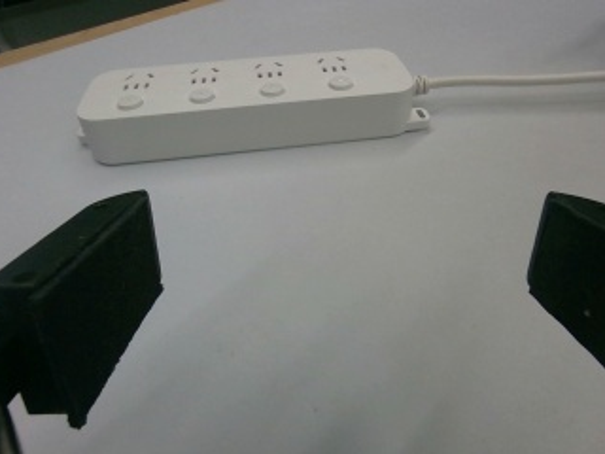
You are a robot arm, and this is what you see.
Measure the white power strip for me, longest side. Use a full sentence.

The longest side of the white power strip is approximately 19.4 cm.

